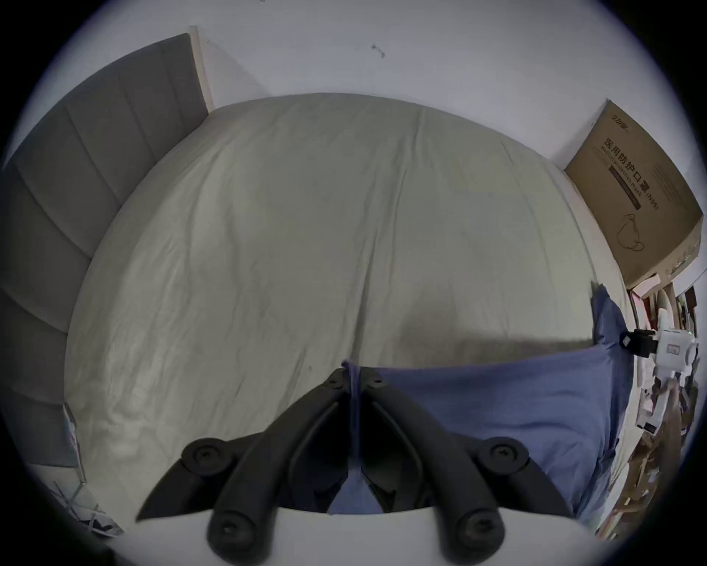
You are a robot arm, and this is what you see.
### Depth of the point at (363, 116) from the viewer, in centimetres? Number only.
39.1

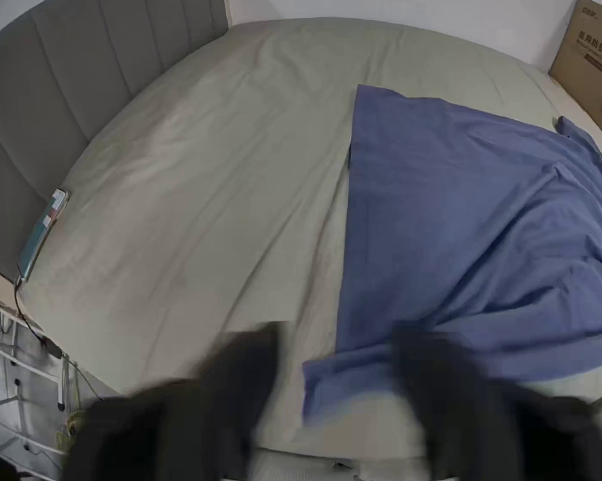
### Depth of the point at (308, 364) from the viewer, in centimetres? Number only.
16.2

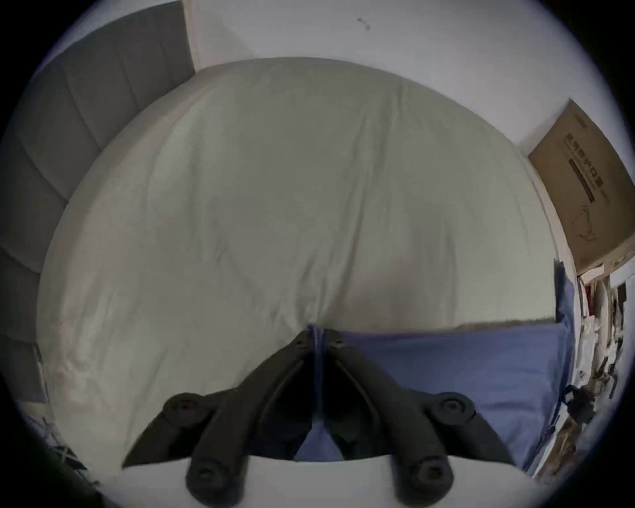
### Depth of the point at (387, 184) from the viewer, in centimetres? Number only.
17.0

